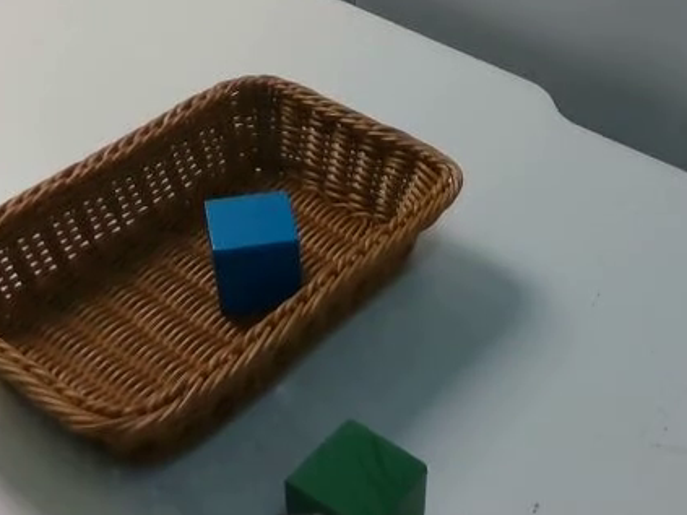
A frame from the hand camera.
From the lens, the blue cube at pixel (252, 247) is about 57 cm away.
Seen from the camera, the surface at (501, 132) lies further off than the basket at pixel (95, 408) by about 31 cm.
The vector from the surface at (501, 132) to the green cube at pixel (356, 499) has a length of 40 cm.
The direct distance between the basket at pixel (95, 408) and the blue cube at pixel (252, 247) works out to 14 cm.
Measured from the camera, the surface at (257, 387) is 56 cm away.
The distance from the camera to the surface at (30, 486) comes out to 52 cm.
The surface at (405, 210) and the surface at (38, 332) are 24 cm apart.
